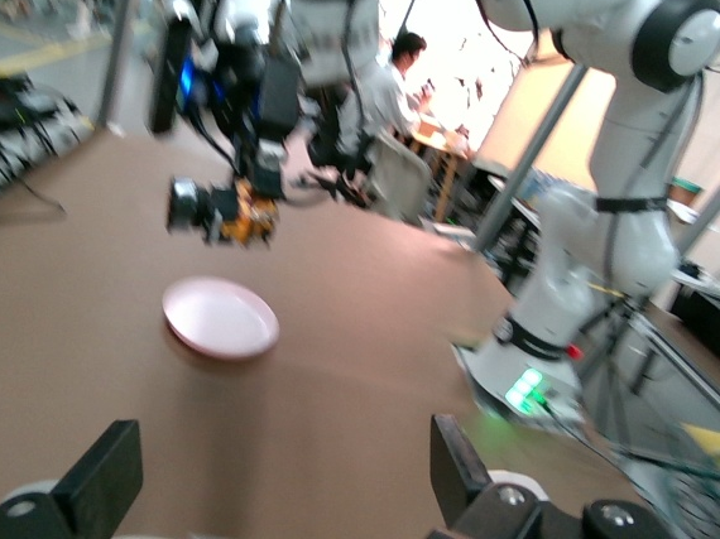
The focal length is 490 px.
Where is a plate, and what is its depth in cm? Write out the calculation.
Pixel: (212, 314)
Endpoints: (167, 318), (276, 318)
Size in pixels = 276 - 167 = 109 px
Physical size: about 18.6 cm
Depth = focal length * physical size / size in pixels = 490 * 18.6 / 109 = 83.6 cm
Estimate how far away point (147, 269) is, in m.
0.89
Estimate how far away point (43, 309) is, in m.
0.71
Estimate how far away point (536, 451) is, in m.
0.83
